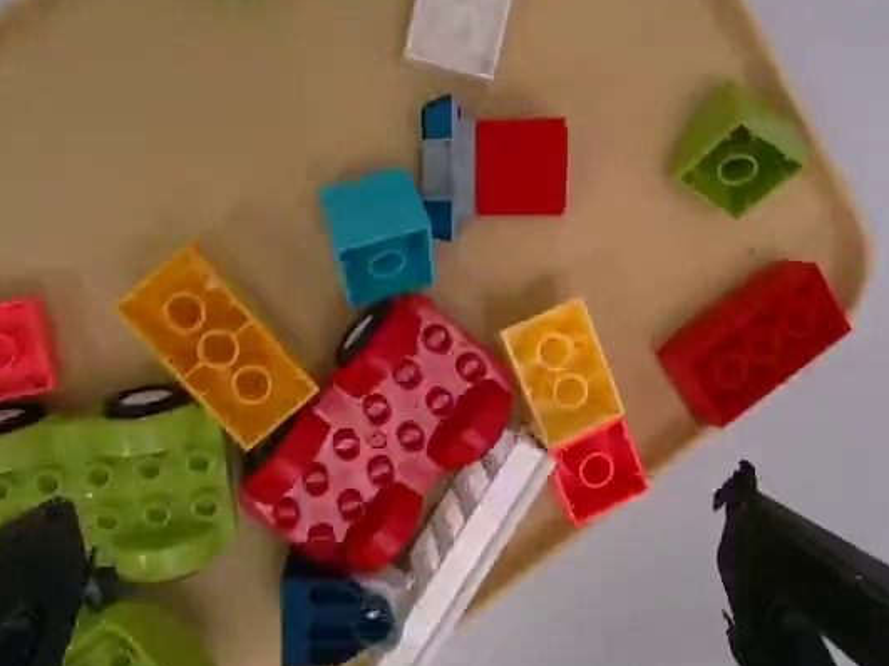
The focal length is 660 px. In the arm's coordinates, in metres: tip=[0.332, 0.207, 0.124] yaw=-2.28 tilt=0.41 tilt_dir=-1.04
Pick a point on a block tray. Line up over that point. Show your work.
Block tray: pixel (34, 156)
Where the gripper would land: (351, 372)
Error right in the picture ≈ -0.106 m
Error up in the picture ≈ 0.074 m
Picture right, in the arm's axes = (cos(yaw), sin(yaw)) = (cos(-2.28), sin(-2.28)) = (-0.651, -0.759)
Picture up, in the arm's axes = (-sin(yaw), cos(yaw)) = (0.759, -0.651)
Move = error right × picture right + error up × picture up = -0.106 × (-0.651, -0.759) + 0.074 × (0.759, -0.651) = (0.125, 0.032) m
Target = tip + move = (0.332, 0.207) + (0.125, 0.032) = (0.457, 0.239) m
Length of the move = √(0.125² + 0.032²) = 0.129 m
Lined up before moving (within 0.02 m)? 0.129 ≥ 0.02, so no
